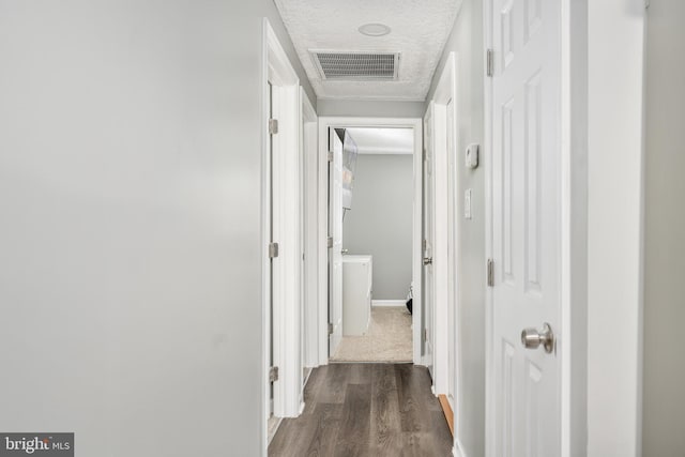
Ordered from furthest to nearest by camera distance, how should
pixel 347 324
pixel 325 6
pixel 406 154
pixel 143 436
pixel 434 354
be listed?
pixel 406 154, pixel 347 324, pixel 434 354, pixel 325 6, pixel 143 436

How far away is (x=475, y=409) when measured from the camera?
1971mm

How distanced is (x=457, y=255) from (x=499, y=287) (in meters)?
0.81

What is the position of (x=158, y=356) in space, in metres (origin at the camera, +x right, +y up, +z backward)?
(-0.45, -0.31, -1.08)

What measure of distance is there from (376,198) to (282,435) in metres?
4.68

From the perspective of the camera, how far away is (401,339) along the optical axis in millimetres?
4785

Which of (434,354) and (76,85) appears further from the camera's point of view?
(434,354)

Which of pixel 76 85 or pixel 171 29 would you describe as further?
pixel 171 29

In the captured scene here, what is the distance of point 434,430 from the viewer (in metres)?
2.62

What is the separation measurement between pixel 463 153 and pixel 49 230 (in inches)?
73.3

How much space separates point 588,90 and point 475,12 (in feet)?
3.77

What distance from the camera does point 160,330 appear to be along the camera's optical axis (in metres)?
1.08

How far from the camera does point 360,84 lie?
347 cm

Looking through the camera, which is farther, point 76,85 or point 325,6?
point 325,6

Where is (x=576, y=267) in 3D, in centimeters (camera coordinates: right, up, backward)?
(52, -9, -98)

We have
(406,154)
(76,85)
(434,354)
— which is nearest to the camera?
(76,85)

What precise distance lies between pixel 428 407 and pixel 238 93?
7.70ft

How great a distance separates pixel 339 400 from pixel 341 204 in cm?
204

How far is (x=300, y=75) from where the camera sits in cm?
306

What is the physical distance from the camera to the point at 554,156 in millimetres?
1072

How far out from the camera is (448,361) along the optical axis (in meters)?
3.21

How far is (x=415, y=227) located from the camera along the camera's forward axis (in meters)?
3.84

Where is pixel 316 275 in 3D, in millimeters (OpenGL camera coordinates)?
(-221, -398, -3729)
